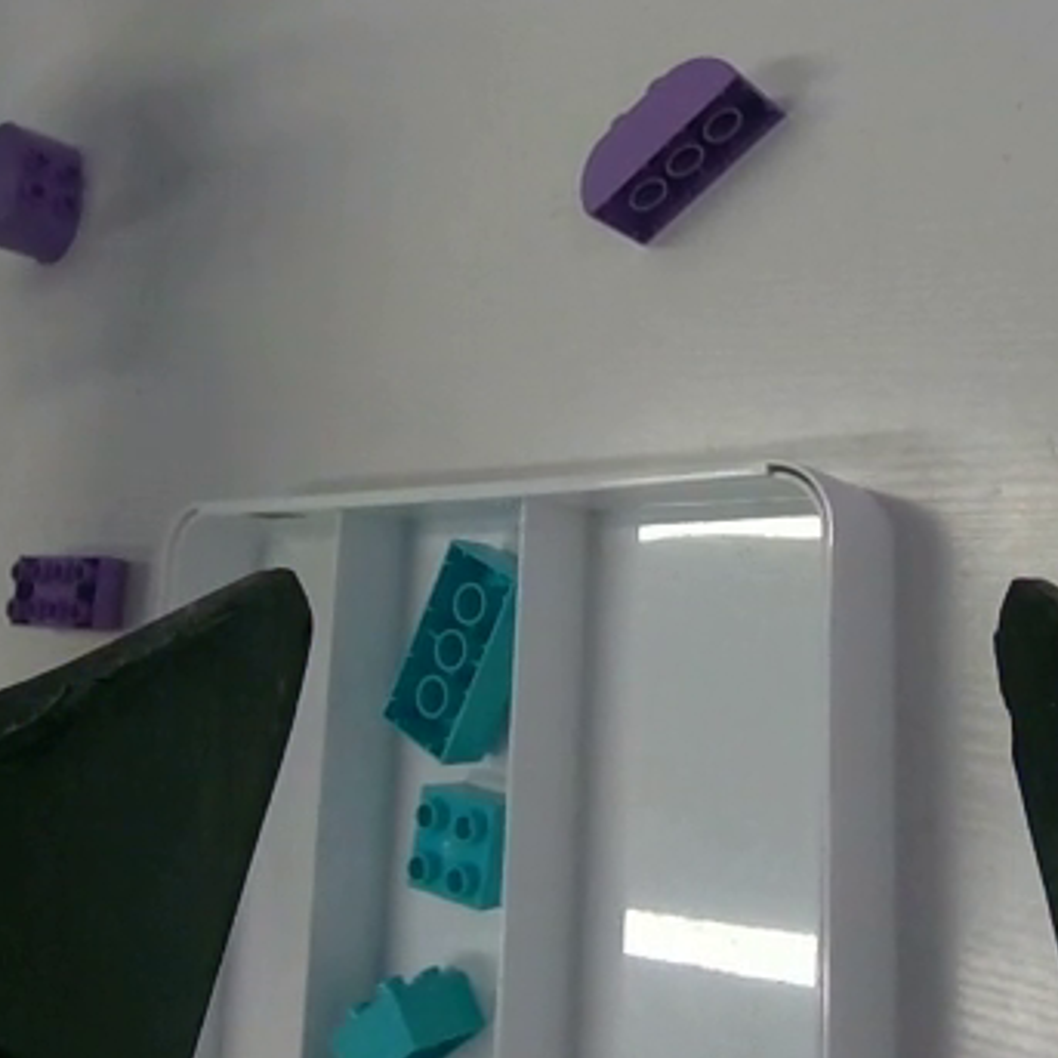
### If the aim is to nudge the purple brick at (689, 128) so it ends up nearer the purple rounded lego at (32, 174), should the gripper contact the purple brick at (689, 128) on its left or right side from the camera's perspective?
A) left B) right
B) right

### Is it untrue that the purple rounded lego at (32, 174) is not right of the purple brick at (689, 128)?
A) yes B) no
B) no

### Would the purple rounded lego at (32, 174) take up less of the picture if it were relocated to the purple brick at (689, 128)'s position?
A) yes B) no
B) no

